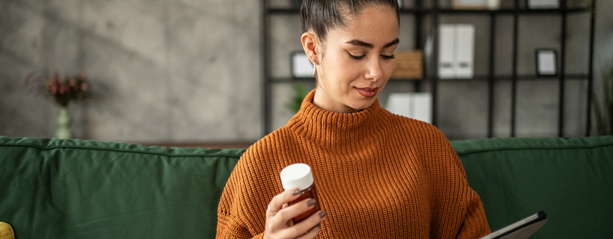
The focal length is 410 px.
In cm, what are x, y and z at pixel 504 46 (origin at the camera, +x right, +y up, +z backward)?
(158, 58, -327)

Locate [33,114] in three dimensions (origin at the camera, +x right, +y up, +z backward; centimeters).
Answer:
(-201, 4, -297)

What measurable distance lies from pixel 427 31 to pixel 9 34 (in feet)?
10.0

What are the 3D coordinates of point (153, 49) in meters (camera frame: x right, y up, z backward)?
(-1.14, 0.52, -3.03)

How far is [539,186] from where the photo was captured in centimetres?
120

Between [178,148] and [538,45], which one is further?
[538,45]

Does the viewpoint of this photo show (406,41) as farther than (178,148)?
Yes

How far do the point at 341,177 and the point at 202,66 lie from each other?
2.37 meters

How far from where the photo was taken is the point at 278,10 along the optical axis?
2.83 meters

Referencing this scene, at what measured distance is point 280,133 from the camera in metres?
0.98

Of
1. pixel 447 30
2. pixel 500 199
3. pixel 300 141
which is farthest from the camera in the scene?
pixel 447 30

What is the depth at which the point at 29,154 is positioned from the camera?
109cm

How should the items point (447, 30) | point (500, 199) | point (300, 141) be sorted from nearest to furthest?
point (300, 141)
point (500, 199)
point (447, 30)

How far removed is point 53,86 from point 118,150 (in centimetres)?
200

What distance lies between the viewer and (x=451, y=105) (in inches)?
130

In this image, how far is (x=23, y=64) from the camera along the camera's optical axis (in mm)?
2925

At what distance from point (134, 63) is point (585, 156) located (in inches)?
111

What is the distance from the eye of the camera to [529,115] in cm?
336

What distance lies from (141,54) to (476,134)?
271 cm

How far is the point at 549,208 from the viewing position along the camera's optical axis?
118 cm

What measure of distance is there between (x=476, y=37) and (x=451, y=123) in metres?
0.70

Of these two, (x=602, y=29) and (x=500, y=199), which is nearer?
(x=500, y=199)

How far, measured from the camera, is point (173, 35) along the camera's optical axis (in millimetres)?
3044
